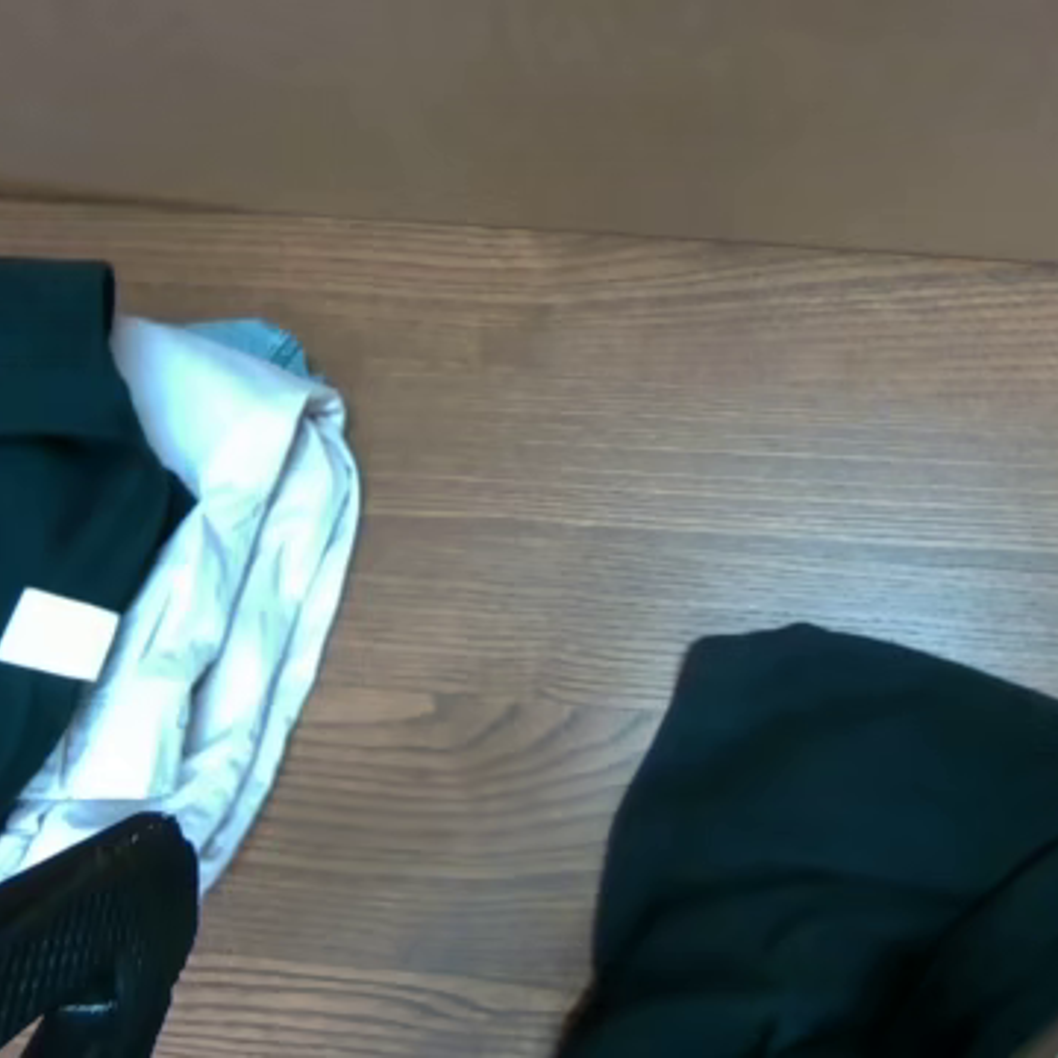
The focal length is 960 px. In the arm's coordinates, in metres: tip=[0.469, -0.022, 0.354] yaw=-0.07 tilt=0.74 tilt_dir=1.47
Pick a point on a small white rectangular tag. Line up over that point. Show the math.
Small white rectangular tag: at (60, 630)
Spot straight below the gripper: (634, 822)
Offset right in the picture ≈ -0.209 m
Offset up in the picture ≈ 0.066 m
Picture right, in the arm's axes = (cos(yaw), sin(yaw)) = (cos(-0.07), sin(-0.07)) = (0.998, -0.070)
Picture up, in the arm's axes = (-sin(yaw), cos(yaw)) = (0.070, 0.998)
Move = offset right × picture right + offset up × picture up = -0.209 × (0.998, -0.070) + 0.066 × (0.070, 0.998) = (-0.204, 0.080) m
New position = tip + move = (0.469, -0.022) + (-0.204, 0.080) = (0.265, 0.058) m
Length of the move = √((-0.204)² + 0.080²) = 0.219 m
Lined up to begin with (within 0.02 m)? 0.219 ≥ 0.02, so no
